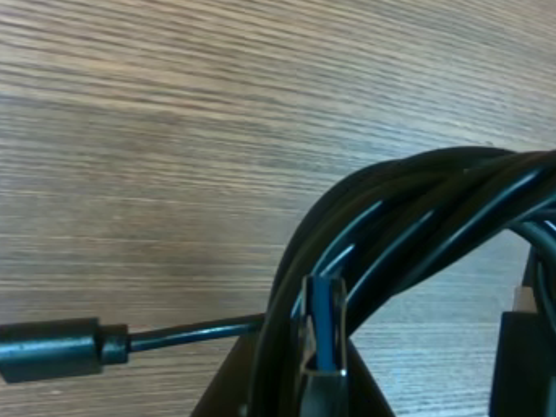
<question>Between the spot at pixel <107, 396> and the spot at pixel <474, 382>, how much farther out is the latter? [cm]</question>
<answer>Around 7.3 cm.</answer>
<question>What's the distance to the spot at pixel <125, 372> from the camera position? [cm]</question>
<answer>Around 20.0 cm.</answer>
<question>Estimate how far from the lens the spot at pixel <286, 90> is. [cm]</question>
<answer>Around 20.1 cm.</answer>
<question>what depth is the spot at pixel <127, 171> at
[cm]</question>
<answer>Around 18.5 cm.</answer>
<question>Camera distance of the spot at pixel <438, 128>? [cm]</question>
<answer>Around 23.2 cm.</answer>
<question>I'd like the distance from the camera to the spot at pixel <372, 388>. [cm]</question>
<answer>Around 7.4 cm.</answer>
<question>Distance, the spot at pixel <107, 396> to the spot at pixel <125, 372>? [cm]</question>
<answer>Around 1.1 cm.</answer>
